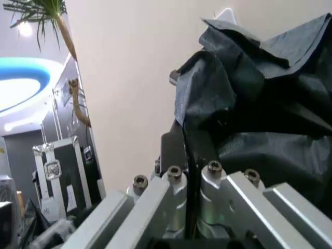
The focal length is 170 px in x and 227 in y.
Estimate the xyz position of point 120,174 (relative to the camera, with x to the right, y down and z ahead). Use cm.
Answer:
(-15.8, 13.3, 60.8)

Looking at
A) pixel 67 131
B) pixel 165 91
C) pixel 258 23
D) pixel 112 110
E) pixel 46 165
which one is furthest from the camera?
pixel 67 131

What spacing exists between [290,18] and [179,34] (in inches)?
8.10

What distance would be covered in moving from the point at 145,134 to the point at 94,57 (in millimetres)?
337

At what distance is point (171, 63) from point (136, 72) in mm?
132

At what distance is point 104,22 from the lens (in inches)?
22.66

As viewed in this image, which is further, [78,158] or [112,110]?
[78,158]

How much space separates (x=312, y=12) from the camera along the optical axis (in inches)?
8.99

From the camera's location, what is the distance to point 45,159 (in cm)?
93.4

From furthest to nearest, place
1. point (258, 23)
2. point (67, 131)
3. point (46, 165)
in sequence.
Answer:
point (67, 131), point (46, 165), point (258, 23)

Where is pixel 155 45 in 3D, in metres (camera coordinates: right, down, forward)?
(-0.024, -0.154, 0.434)

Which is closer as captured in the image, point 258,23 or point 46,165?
point 258,23

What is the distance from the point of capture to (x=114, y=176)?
0.634 metres

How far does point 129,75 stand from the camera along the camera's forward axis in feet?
1.694

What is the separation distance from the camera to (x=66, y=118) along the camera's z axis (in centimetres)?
160.1

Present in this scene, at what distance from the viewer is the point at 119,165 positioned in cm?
60.7

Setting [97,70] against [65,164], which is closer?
[97,70]

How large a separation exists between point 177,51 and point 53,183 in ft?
3.071

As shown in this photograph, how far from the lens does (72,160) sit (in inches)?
40.20

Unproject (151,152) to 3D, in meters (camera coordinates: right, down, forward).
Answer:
(-0.038, 0.058, 0.485)

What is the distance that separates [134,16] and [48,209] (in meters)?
0.906

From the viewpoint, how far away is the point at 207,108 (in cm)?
13.0

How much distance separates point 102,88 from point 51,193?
24.64 inches
